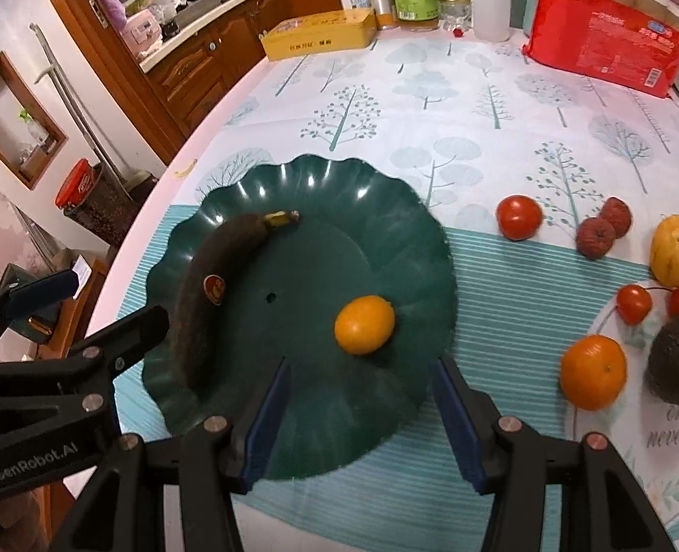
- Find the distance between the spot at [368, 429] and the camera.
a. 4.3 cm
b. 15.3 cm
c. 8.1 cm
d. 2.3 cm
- b
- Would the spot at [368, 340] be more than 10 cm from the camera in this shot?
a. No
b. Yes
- b
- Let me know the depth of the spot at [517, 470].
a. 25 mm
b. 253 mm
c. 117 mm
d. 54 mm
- d
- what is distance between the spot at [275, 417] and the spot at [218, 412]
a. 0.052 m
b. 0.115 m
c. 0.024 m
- b
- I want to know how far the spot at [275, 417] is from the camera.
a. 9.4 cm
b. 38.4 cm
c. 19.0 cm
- a
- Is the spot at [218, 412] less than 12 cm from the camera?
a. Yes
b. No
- b
